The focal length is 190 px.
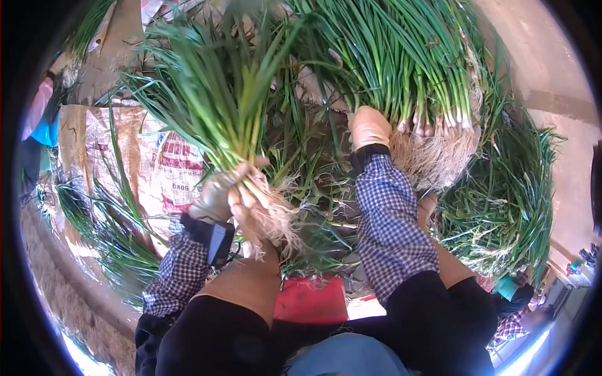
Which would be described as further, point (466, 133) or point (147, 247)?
point (147, 247)

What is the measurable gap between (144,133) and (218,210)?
1.205ft

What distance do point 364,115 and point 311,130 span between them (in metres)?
0.132

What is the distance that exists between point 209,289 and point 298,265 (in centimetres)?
29.4

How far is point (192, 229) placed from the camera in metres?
0.253

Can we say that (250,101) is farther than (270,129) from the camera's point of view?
No

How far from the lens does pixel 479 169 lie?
50.5 cm

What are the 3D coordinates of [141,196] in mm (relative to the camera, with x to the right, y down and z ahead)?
(-484, 24, 379)

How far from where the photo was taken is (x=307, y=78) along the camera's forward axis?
0.403 metres

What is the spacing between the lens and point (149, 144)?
0.366m

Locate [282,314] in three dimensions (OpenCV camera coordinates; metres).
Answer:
(-0.079, 0.327, 0.417)

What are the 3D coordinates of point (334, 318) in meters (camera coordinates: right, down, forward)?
(0.052, 0.316, 0.389)

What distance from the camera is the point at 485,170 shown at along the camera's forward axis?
485 mm

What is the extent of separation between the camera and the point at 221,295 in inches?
7.59

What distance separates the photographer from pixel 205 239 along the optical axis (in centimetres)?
25.9

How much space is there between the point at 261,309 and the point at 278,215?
5.10 inches

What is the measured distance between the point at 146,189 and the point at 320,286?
561 millimetres

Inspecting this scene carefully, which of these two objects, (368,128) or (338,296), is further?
(338,296)

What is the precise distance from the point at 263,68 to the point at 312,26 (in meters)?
0.189

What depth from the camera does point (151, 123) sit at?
345 mm

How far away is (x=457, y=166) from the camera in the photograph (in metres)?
0.347
